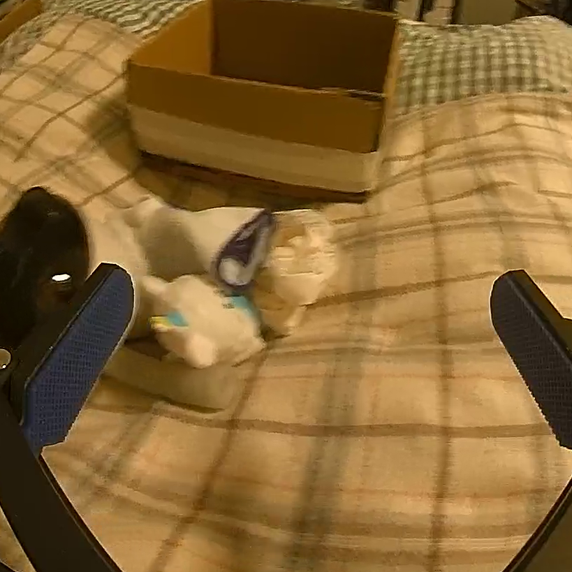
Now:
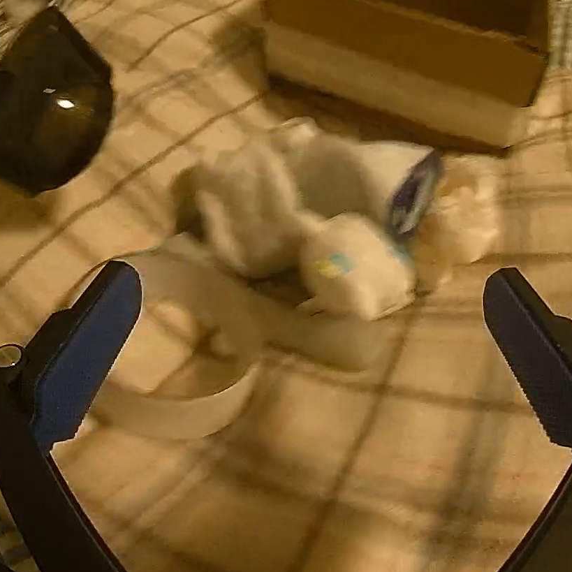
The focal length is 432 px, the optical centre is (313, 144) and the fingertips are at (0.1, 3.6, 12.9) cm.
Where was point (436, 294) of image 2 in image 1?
[288, 336]
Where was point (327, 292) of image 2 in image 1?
[173, 345]
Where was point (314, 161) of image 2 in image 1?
[155, 232]
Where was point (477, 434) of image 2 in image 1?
[320, 456]
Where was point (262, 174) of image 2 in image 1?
[117, 246]
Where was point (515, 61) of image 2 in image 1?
[353, 112]
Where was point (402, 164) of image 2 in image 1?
[229, 226]
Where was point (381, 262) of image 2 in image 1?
[219, 314]
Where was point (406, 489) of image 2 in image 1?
[259, 508]
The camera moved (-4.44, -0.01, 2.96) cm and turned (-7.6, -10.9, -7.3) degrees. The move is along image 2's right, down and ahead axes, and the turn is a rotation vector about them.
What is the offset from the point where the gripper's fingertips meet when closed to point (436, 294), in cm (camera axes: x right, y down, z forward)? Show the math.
Same point in image 1: (288, 336)
Lens distortion: too large to triangulate
Depth by eye ≈ 20.1 cm
Right of the camera ≈ 6.1 cm
Down from the camera ≈ 7.5 cm
Offset = (right, down, depth) − fingertips = (6.1, 7.5, 20.1) − (0.1, 3.6, 12.9) = (6.0, 3.9, 7.2) cm
Between the fingers? no
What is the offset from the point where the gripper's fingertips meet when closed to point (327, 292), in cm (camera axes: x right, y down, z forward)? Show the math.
Same point in image 1: (173, 345)
Lens distortion: too large to triangulate
Depth by eye ≈ 17.0 cm
Right of the camera ≈ 0.6 cm
Down from the camera ≈ 6.1 cm
Offset = (right, down, depth) − fingertips = (0.6, 6.1, 17.0) − (0.1, 3.6, 12.9) = (0.5, 2.5, 4.1) cm
Between the fingers? no
